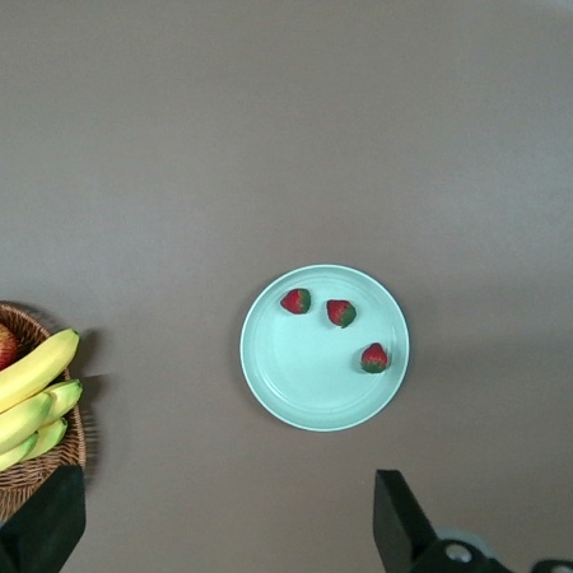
The round mint-green plate at (303, 372) measures 20 cm across.
